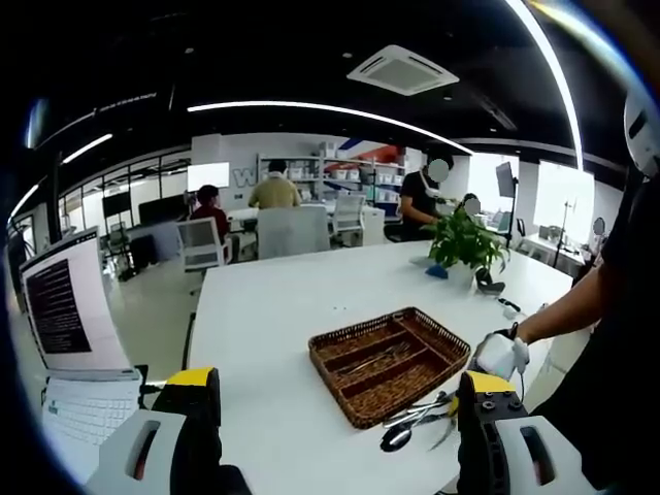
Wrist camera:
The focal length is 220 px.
Q1. Distance from camera to the spot at (413, 185): does it exceed 1m? Answer yes or no.
A1. Yes

Q2. For the log: distance between the spot at (506, 374) and the spot at (407, 219) in m? Tell me briefly.
A2. Close to 1.57m.

Q3. What's the depth of the spot at (290, 350) in this frame in m? Tell me briefly.
A3. The depth is 0.53m.

Q4. Would you say the spot at (506, 374) is behind the spot at (407, 219), depth-wise, from the camera's view? Answer yes or no.
A4. No

Q5. depth of the spot at (514, 266)
(in m) Tell me briefly.
A5. The camera is 1.16m from the spot at (514, 266).

